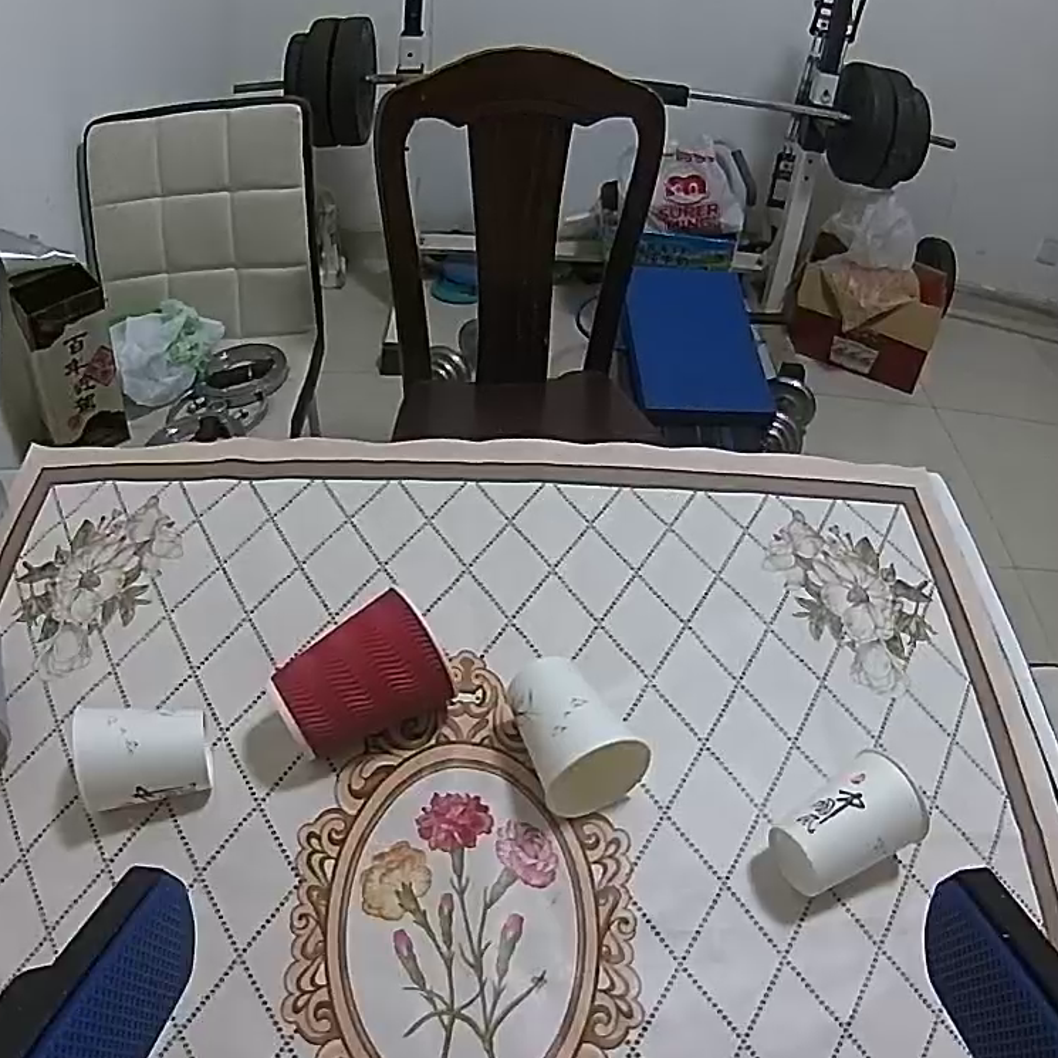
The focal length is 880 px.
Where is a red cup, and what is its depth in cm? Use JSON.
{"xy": [372, 675], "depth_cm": 54.8}
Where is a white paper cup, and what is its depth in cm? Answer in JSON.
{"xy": [585, 759], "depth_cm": 52.6}
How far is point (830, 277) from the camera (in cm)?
206.0
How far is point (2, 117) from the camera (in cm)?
89.3
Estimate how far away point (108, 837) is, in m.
0.53
